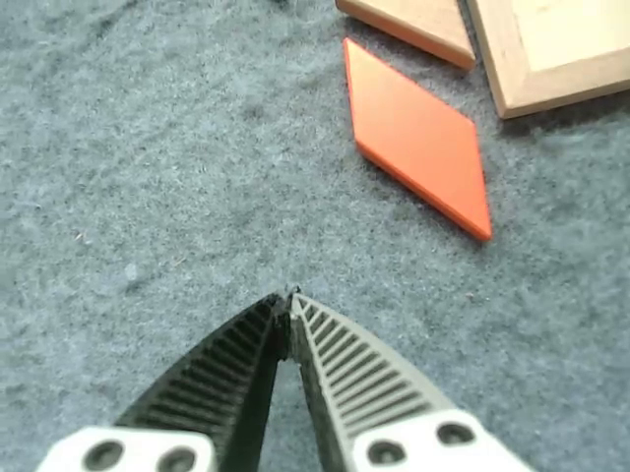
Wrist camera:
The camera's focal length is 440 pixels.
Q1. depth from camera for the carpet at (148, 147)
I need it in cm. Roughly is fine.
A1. 16 centimeters.

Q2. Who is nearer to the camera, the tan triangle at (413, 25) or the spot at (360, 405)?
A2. The spot at (360, 405).

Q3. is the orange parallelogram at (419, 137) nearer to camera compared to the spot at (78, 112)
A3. Yes.

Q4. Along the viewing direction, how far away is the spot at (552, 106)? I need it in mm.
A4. 128 millimeters.

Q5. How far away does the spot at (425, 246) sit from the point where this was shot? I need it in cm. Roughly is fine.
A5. 14 centimeters.

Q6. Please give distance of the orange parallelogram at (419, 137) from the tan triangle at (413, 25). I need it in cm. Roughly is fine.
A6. 3 centimeters.

